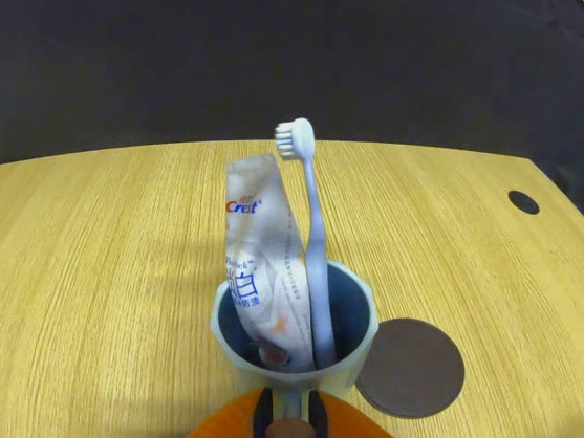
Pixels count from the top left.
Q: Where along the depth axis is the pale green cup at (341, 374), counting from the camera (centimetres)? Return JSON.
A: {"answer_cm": 13}
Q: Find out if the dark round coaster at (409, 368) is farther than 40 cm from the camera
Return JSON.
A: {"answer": false}
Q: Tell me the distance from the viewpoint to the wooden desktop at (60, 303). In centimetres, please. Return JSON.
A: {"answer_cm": 24}
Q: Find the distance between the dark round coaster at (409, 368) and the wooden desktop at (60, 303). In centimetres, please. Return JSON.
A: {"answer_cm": 30}
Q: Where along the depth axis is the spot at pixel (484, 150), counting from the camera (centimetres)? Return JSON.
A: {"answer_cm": 51}
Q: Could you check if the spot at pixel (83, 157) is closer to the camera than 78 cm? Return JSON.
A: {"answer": true}
